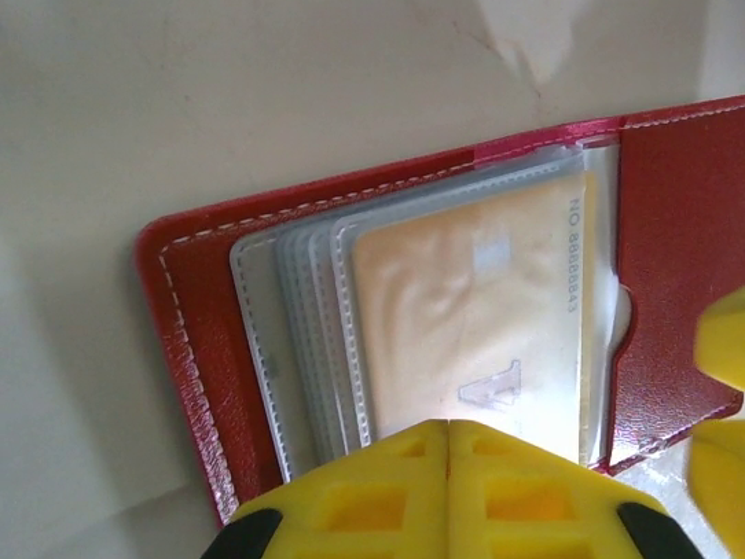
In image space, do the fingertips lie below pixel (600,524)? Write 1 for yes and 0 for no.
0
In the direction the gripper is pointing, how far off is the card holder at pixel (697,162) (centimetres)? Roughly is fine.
7 centimetres
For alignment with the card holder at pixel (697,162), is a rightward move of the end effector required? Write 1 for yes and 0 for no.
1
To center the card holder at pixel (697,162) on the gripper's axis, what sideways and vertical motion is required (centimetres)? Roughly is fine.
right by 7 centimetres and up by 3 centimetres
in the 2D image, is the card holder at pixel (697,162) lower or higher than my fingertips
higher
